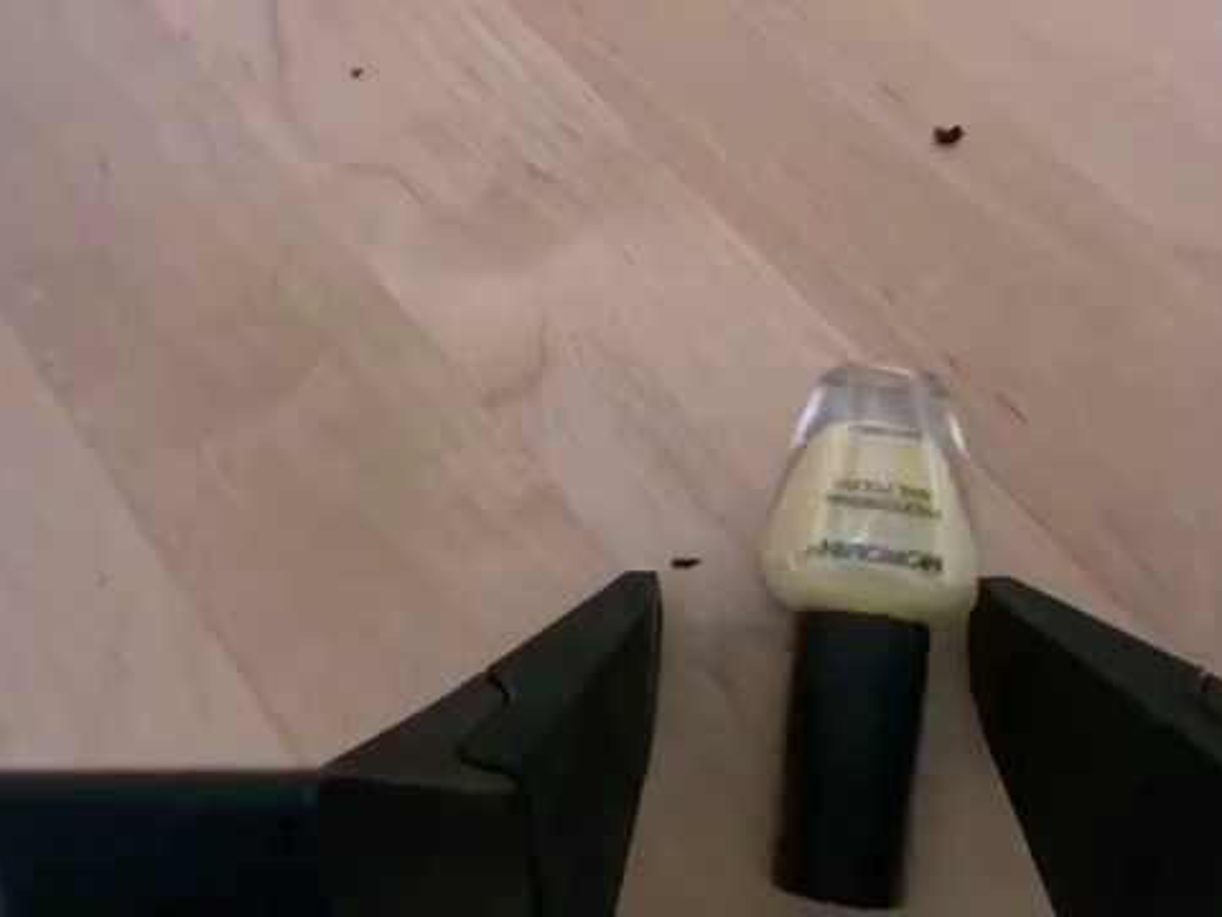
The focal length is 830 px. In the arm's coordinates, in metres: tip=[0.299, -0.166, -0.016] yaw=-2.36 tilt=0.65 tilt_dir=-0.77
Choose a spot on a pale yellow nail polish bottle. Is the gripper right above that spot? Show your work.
Pale yellow nail polish bottle: pixel (866, 523)
Spot straight below the gripper: (810, 603)
Gap right in the image ≈ 0.005 m
Gap up in the image ≈ 0.006 m
Image right, in the arm's axes = (cos(yaw), sin(yaw)) = (cos(-2.36), sin(-2.36)) = (-0.710, -0.704)
Image up, in the arm's axes = (-sin(yaw), cos(yaw)) = (0.704, -0.710)
Move = gap right × image right + gap up × image up = 0.005 × (-0.710, -0.704) + 0.006 × (0.704, -0.710) = (0.001, -0.008) m
Goal = tip + move = (0.299, -0.166) + (0.001, -0.008) = (0.300, -0.174) m
Distance to move = √(0.001² + (-0.008)²) = 0.008 m
Lined up (within 0.02 m)? 0.008 < 0.02, so yes
